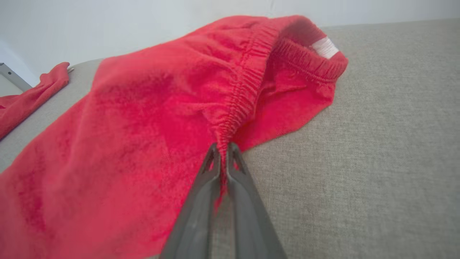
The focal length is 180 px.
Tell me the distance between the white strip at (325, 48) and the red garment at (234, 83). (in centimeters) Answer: Approximately 8.4 centimeters.
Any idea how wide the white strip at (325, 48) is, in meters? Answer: roughly 0.016 meters
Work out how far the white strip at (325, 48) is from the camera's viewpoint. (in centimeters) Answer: 13.5 centimeters from the camera.
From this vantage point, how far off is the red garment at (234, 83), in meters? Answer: 0.109 meters or so.
